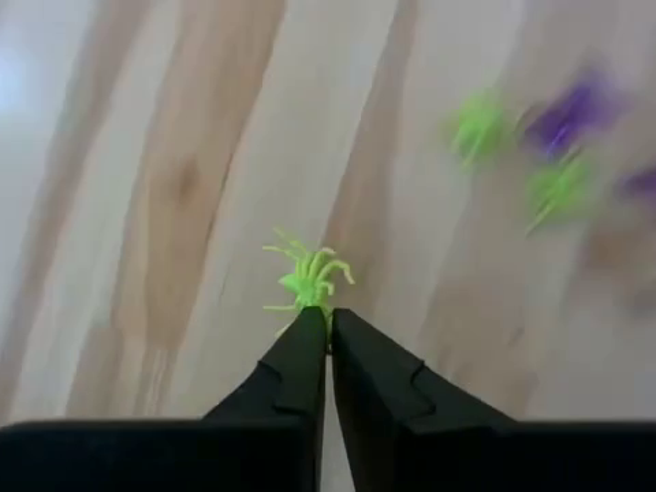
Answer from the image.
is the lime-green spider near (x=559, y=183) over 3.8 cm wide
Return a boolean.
false
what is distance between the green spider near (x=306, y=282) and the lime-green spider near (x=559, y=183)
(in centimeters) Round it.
10
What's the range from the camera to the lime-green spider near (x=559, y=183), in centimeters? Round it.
16
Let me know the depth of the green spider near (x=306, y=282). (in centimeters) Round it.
17
